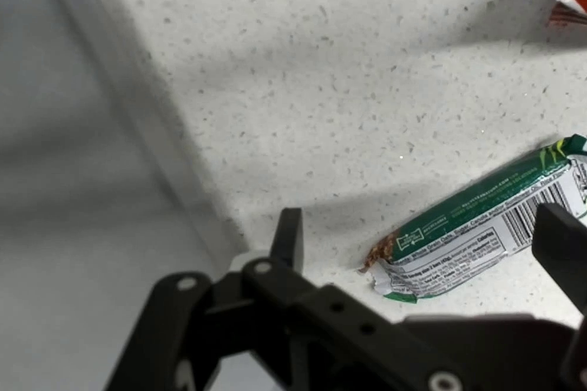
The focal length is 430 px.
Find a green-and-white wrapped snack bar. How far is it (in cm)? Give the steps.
Location: (469, 226)
Endpoints: (463, 188), (503, 259)
Apparent size = sqrt((503 - 463)^2 + (259 - 188)^2) = 81 px
Actual size: about 4.2 cm
Depth = focal length * actual size / apparent size = 430 * 4.2 / 81 = 22.3 cm
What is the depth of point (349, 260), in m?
0.249
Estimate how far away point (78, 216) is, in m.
0.215
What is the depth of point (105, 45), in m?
0.164
